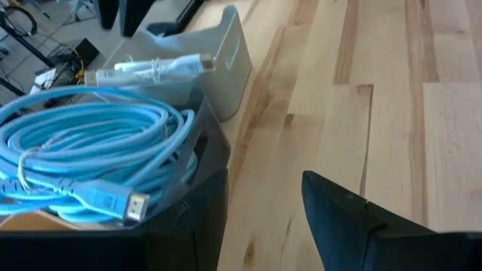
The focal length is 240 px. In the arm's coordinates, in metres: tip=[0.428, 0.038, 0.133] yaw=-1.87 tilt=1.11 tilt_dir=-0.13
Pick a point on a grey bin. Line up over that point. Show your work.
Grey bin: pixel (199, 40)
Where the gripper would land: (303, 257)
Offset right in the picture ≈ -0.097 m
Offset up in the picture ≈ 0.294 m
Picture right, in the arm's axes = (cos(yaw), sin(yaw)) = (cos(-1.87), sin(-1.87)) = (-0.295, -0.956)
Picture up, in the arm's axes = (-sin(yaw), cos(yaw)) = (0.956, -0.295)
Move = offset right × picture right + offset up × picture up = -0.097 × (-0.295, -0.956) + 0.294 × (0.956, -0.295) = (0.310, 0.006) m
New position = tip + move = (0.428, 0.038) + (0.310, 0.006) = (0.738, 0.044) m
Length of the move = √(0.310² + 0.006²) = 0.310 m
Lined up before the move (within 0.02 m)? 0.310 ≥ 0.02, so no
